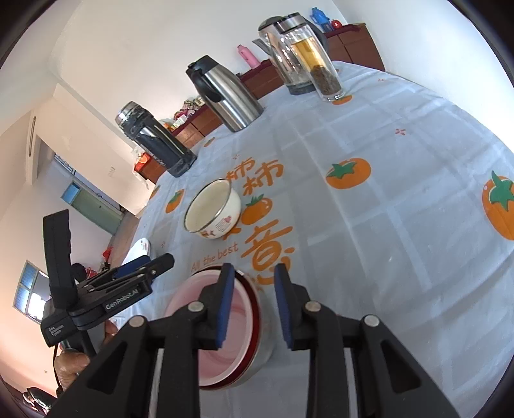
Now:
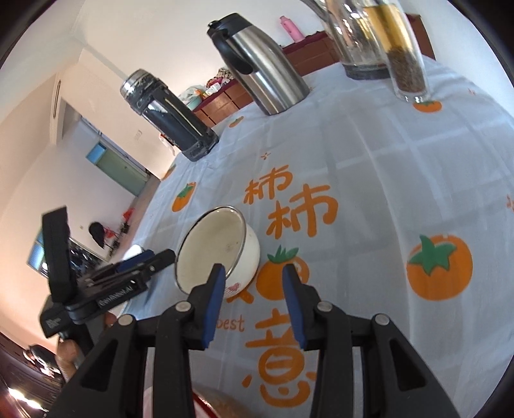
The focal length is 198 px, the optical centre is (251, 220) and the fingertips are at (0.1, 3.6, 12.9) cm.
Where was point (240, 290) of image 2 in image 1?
[231, 227]
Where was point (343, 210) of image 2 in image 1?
[287, 168]
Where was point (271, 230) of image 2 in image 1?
[246, 192]
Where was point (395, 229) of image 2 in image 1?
[316, 166]
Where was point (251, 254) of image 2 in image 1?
[235, 201]
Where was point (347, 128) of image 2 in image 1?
[287, 127]
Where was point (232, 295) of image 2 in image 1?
[226, 231]
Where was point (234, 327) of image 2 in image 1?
[231, 251]
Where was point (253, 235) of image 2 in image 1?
[235, 192]
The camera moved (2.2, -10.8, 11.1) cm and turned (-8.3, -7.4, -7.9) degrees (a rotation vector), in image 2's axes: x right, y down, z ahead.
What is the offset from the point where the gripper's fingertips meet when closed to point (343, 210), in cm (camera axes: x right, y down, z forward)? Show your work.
In image 1: (287, 168)
Lens distortion: small
Without the rotation = (287, 168) rotated by (8.3, 7.4, 7.9) degrees = (326, 141)
Parallax in y = 141 − 210 = -69 px
Pixels from centre = 141 − 220 = -79 px
Depth = (focal length × move down − pixels from centre × move ahead) / parallax = (198 × (-10.8) − (-79) × 11.1) / (-69) = (-2138.4 − (-876.9)) / (-69) = -1261.5 / (-69) = 18.3 cm
Right of the camera ≈ 9.3 cm
Down from the camera ≈ -0.9 cm
From the fingertips = (right, down, depth) − fingertips = (9.3, -0.9, 18.3) − (0.1, 3.6, 12.9) = (9.2, -4.5, 5.4) cm
Between the fingers? no
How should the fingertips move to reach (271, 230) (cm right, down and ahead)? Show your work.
In image 1: (246, 192)
Lens distortion: small
Without the rotation = (246, 192) rotated by (8.3, 7.4, 7.9) degrees = (278, 163)
Parallax in y = 163 − 230 = -67 px
Pixels from centre = 163 − 220 = -57 px
Depth = (focal length × move down − pixels from centre × move ahead) / parallax = (198 × (-10.8) − (-57) × 11.1) / (-67) = (-2138.4 − (-632.7)) / (-67) = -1505.7 / (-67) = 22.5 cm
Right of the camera = (x − centre x) × depth / focal length = (271 − 251) × 22.5 / 198 = 2.3 cm
Down from the camera = (y − centre y) × depth / focal length = (230 − 220) × 22.5 / 198 = 1.1 cm
From the fingertips = (right, down, depth) − fingertips = (2.3, 1.1, 22.5) − (0.1, 3.6, 12.9) = (2.2, -2.5, 9.6) cm
Between the fingers? no
